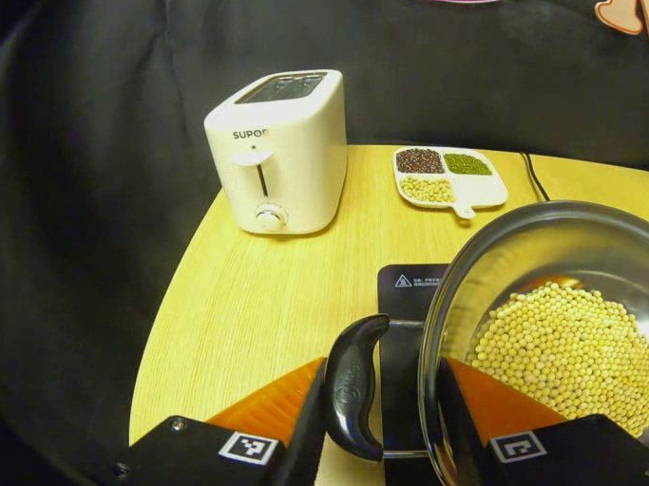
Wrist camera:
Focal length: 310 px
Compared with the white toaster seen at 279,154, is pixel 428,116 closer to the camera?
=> Nope
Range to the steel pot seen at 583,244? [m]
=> 0.168 m
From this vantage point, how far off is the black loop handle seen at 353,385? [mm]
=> 117 mm
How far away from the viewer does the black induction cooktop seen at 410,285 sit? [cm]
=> 23.6 cm
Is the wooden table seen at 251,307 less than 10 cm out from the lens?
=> Nope
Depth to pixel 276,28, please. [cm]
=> 33.3 cm
